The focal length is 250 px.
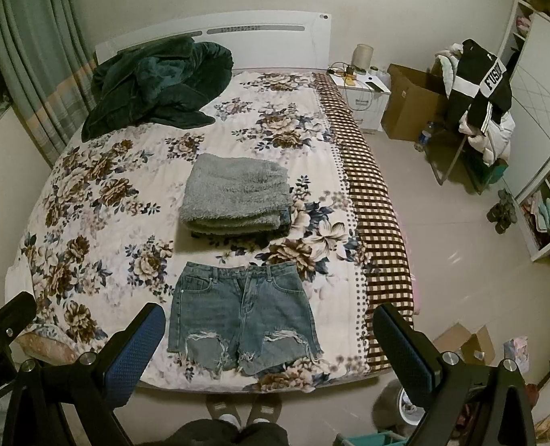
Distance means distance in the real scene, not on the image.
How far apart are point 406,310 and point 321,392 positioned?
0.57m

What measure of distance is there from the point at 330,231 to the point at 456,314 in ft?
3.39

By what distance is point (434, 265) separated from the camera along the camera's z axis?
1.24 metres

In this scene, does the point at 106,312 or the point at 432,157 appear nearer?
the point at 106,312

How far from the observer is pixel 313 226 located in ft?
2.68

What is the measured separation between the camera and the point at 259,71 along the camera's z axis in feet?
5.08

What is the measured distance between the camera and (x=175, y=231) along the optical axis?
800 mm

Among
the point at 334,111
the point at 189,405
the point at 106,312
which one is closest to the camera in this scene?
the point at 106,312

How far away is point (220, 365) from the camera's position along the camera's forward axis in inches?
23.58

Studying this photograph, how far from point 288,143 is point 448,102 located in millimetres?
1273

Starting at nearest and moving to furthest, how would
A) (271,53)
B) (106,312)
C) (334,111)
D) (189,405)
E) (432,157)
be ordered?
(106,312), (189,405), (334,111), (271,53), (432,157)

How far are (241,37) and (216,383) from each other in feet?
6.40

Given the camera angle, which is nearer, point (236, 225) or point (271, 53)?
point (236, 225)

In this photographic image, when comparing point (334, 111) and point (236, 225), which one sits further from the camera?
point (334, 111)

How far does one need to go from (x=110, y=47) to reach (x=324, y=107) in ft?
5.60

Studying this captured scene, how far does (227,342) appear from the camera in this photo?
2.075ft

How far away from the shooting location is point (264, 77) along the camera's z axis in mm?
1475

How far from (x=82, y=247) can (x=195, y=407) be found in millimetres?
845

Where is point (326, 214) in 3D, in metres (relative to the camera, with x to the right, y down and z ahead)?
(0.177, -0.031, 0.843)

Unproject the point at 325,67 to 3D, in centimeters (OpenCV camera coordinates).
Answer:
(39.3, -119.4, 160.4)

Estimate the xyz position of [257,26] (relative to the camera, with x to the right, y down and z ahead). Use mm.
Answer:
(-106, -1386, 1330)

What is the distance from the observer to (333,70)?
62.70 inches

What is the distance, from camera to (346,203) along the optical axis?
0.87 metres
